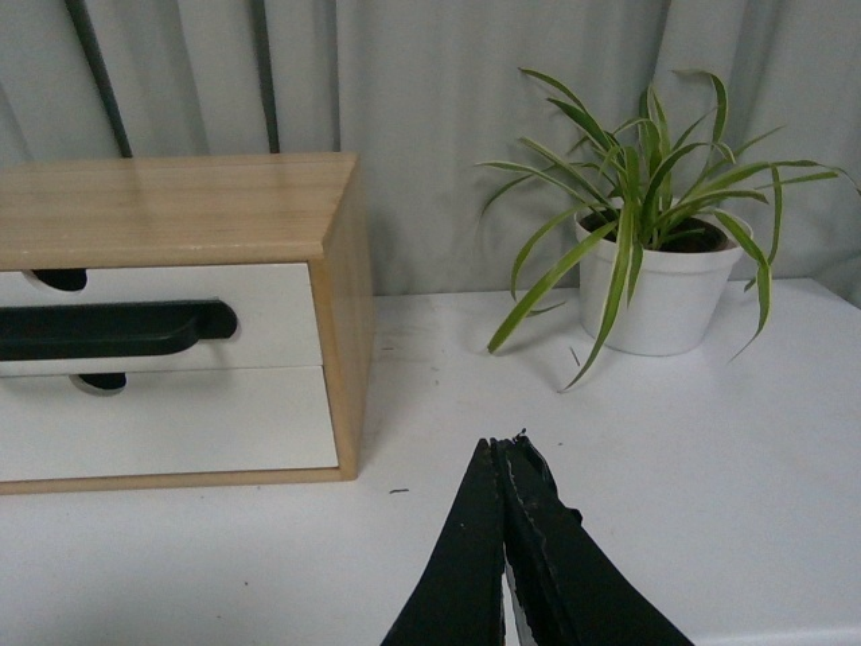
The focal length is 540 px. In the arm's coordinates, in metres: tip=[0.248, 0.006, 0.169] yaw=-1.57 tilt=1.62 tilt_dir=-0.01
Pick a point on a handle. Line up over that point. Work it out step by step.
Handle: pixel (112, 329)
Going straight down, the gripper lands: below the image
Gap right in the image ≈ -0.209 m
Gap up in the image ≈ 0.215 m
Image right, in the arm's axes = (cos(yaw), sin(yaw)) = (cos(-1.57), sin(-1.57)) = (0.001, -1.000)
Image up, in the arm's axes = (-sin(yaw), cos(yaw)) = (1.000, 0.001)
Move = gap right * image right + gap up * image up = -0.209 * (0.001, -1.000) + 0.215 * (1.000, 0.001) = (0.215, 0.209) m
New position = tip + move = (0.248, 0.006) + (0.215, 0.209) = (0.463, 0.215) m
Length of the move = sqrt(0.215^2 + 0.209^2) = 0.300 m
Lined up before moving (within 0.02 m)? 0.300 >= 0.02, so no
